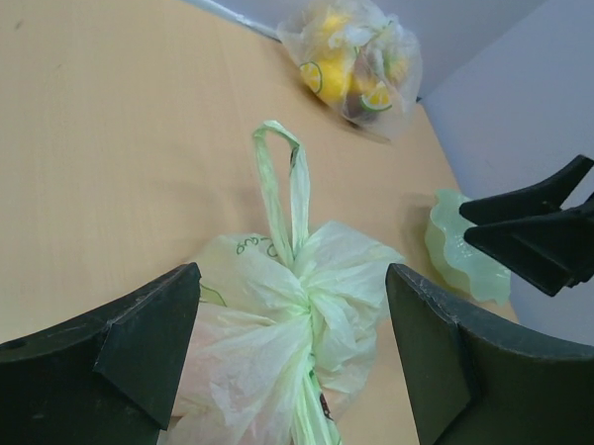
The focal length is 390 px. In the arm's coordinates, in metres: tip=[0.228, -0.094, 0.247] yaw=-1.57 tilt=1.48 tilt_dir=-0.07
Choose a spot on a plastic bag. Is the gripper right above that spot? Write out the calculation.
Plastic bag: at (285, 320)
Where the gripper would land: (120, 378)
Gap right in the image ≈ 0.082 m
Gap up in the image ≈ 0.033 m
Image right, in the arm's axes = (cos(yaw), sin(yaw)) = (cos(-1.57), sin(-1.57)) = (0.001, -1.000)
Image up, in the arm's axes = (-sin(yaw), cos(yaw)) = (1.000, 0.001)
Move = gap right · image right + gap up · image up = 0.082 · (0.001, -1.000) + 0.033 · (1.000, 0.001) = (0.033, -0.082) m
Target = tip + move = (0.228, -0.094) + (0.033, -0.082) = (0.261, -0.176) m
Distance to move = √(0.033² + (-0.082)²) = 0.088 m
Lined up (within 0.02 m)? 0.088 ≥ 0.02, so no
